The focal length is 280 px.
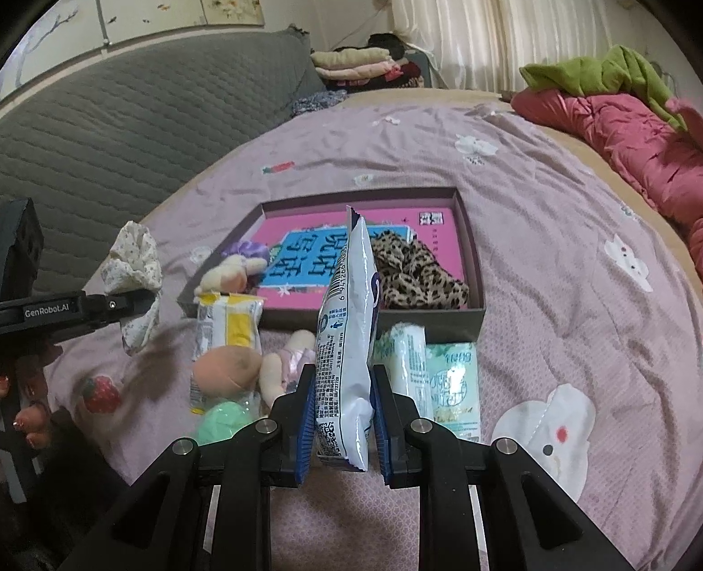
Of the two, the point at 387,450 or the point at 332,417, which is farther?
the point at 332,417

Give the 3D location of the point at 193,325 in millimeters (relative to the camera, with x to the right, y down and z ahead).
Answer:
(-172, 42, 265)

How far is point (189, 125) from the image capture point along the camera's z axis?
2.277 ft

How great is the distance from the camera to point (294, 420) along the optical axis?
77 millimetres

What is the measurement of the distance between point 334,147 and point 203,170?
486 mm

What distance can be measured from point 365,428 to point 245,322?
0.163 m

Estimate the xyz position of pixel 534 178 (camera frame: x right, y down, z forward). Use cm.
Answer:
(31.6, -18.9, 38.0)

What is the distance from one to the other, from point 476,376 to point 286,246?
0.279m

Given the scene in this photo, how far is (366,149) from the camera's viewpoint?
55.2 centimetres

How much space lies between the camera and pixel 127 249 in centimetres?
16.7

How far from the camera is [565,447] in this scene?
123 mm

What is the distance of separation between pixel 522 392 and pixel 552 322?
0.086 meters

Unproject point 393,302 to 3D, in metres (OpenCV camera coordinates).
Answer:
(0.033, 0.013, 0.215)

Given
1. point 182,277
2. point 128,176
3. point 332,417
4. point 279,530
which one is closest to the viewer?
point 332,417

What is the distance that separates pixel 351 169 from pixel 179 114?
67.0cm

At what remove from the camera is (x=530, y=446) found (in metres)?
0.133

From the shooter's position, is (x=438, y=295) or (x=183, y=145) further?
(x=183, y=145)

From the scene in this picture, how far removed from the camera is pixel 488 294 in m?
0.236

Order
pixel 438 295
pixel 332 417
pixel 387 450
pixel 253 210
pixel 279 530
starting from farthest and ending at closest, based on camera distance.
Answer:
1. pixel 253 210
2. pixel 438 295
3. pixel 279 530
4. pixel 332 417
5. pixel 387 450

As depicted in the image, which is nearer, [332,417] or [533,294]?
[332,417]

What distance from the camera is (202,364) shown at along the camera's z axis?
182mm

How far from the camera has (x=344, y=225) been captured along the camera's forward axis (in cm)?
36.7

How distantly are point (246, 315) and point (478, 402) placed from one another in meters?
0.190
